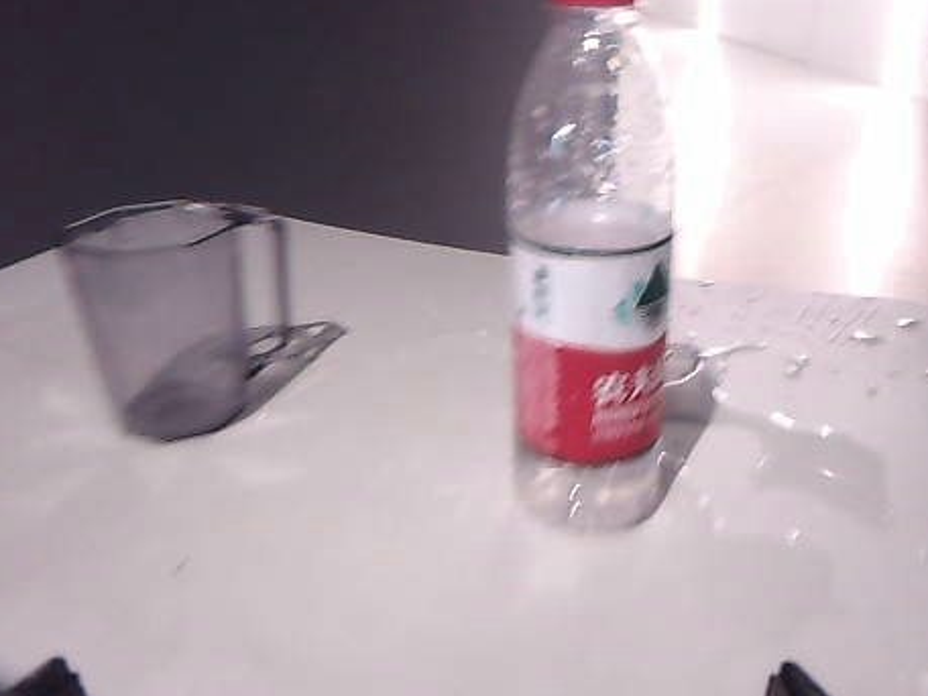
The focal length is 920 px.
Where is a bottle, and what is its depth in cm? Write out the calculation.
Location: (591, 165)
Opposite edges: (511, 239), (670, 239)
Span in the image = 670 - 511 = 159 px
Real span: about 5.9 cm
Depth = focal length * real span / span in the image = 920 * 5.9 / 159 = 34.1 cm
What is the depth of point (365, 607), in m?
0.358
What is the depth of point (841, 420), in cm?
47.8
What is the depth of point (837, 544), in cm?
38.8
